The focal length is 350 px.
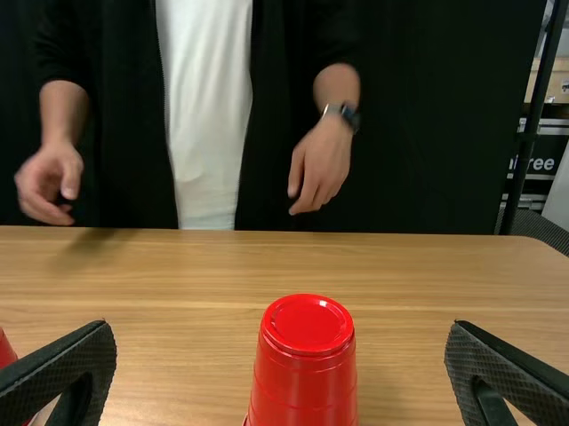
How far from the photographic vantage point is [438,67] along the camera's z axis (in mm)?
741

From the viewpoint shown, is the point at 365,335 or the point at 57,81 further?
the point at 57,81

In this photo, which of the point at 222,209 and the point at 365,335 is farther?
the point at 222,209

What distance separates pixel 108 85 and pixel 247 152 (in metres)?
0.265

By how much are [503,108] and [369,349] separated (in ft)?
2.310

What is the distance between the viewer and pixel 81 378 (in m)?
0.081

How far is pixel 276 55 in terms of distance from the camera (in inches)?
23.41

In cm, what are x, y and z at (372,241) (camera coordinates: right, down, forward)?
(16.7, 4.9, 61.3)

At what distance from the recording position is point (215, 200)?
2.222 ft

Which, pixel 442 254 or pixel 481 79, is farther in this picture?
pixel 481 79

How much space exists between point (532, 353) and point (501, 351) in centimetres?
38.2

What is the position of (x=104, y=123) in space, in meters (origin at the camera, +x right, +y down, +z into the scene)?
(-0.314, -0.164, 0.618)

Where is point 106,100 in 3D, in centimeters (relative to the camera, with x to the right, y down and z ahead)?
(-30.5, -20.2, 60.5)

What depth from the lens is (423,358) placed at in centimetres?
35.3

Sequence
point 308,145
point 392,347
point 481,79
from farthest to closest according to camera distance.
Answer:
point 481,79 > point 308,145 > point 392,347

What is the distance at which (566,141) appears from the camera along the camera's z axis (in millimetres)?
1900

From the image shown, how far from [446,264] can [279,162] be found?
13.31 inches

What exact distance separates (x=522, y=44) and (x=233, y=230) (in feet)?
2.442

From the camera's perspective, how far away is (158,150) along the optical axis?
63.6 centimetres

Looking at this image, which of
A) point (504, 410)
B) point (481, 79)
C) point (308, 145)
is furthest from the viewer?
point (481, 79)

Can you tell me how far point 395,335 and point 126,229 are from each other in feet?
1.670

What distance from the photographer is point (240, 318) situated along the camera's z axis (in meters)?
0.411

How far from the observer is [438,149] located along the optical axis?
0.796m
